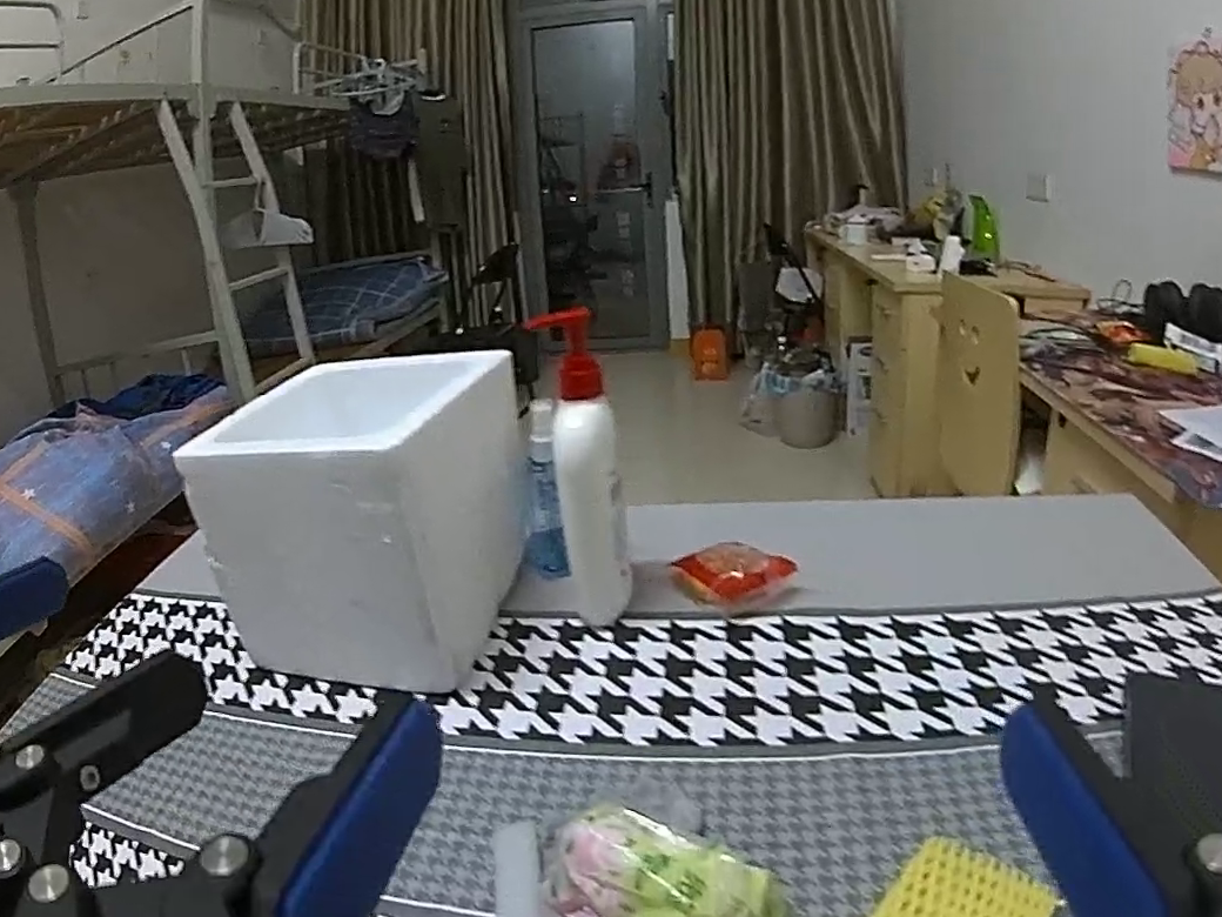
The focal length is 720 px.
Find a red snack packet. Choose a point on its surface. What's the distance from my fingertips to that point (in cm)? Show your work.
Where the fingertips would meet: at (725, 698), depth ≈ 12.9 cm
Red snack packet: at (733, 577), depth ≈ 46.7 cm
Forward = object depth - fingertip depth = 46.7 - 12.9 = 33.8 cm
Right of the fingertips ≈ 0.8 cm
Down from the fingertips ≈ 1.4 cm
Total distance = √(forward² + right² + down²) = √(33.8² + 0.8² + 1.4²) = 33.8 cm
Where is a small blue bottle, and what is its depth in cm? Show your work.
Position in the image: (544, 550)
Edges: (532, 405), (548, 577)
Span in the image = √((548 - 532)² + (577 - 405)²) = 173 px
Actual span ≈ 12.6 cm
Distance = focal length · actual span / span in the image = 720 · 12.6 / 173 = 52.4 cm
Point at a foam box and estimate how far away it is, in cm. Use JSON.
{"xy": [355, 502], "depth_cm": 33.8}
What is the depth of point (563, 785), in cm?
33.6
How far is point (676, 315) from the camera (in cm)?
393.6
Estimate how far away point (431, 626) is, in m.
0.373
